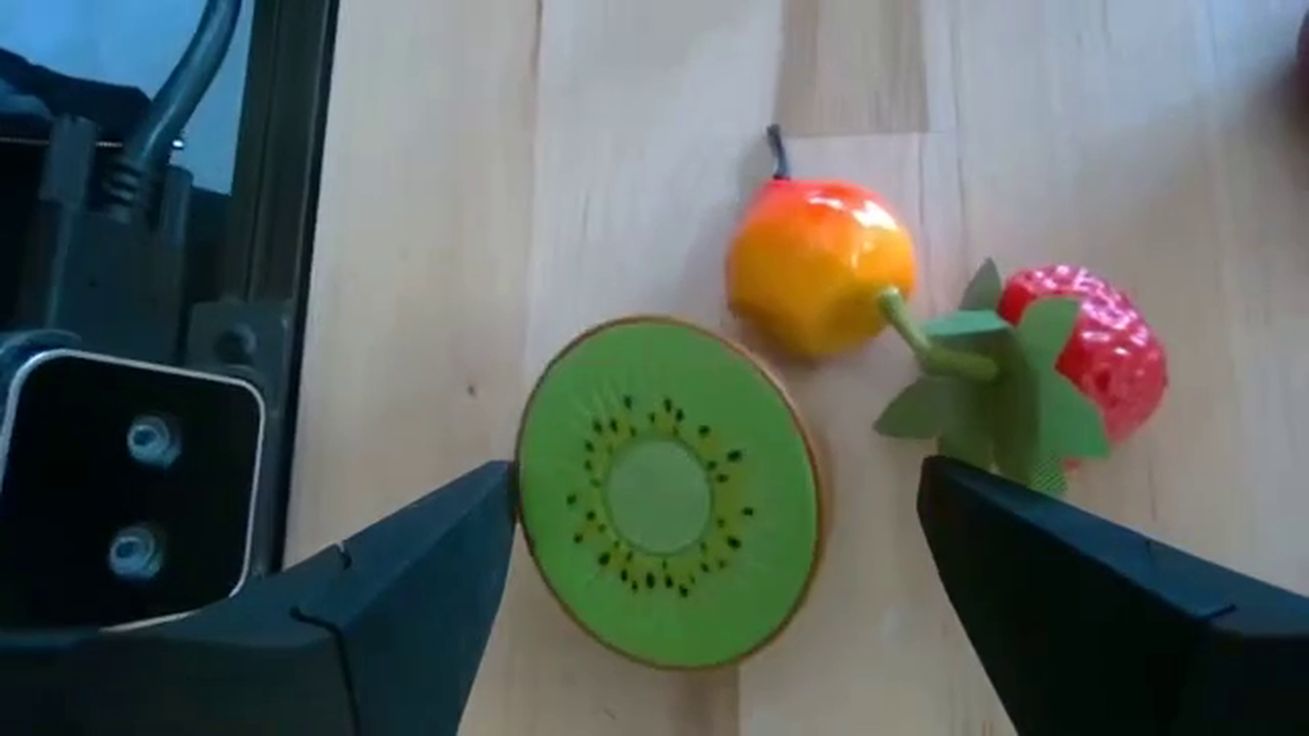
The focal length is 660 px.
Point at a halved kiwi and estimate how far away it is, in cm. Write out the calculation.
Position in the image: (669, 489)
Edges: (654, 318), (686, 666)
Span in pixels = √((686 - 654)² + (666 - 318)²) = 349 px
Actual span ≈ 5.1 cm
Distance from the camera = focal length × actual span / span in pixels = 660 × 5.1 / 349 = 9.6 cm
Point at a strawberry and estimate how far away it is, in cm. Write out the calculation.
Position in the image: (1111, 360)
Edges: (1030, 267), (1154, 409)
Span in pixels = √((1154 - 1030)² + (409 - 267)²) = 189 px
Actual span ≈ 2.9 cm
Distance from the camera = focal length × actual span / span in pixels = 660 × 2.9 / 189 = 10.1 cm
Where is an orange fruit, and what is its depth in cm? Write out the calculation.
Position in the image: (821, 254)
Edges: (771, 339), (869, 193)
Span in pixels = √((869 - 771)² + (339 - 193)²) = 176 px
Actual span ≈ 2.9 cm
Distance from the camera = focal length × actual span / span in pixels = 660 × 2.9 / 176 = 10.9 cm
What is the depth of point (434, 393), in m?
0.14
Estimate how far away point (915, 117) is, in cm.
13.2
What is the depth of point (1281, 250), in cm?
11.8
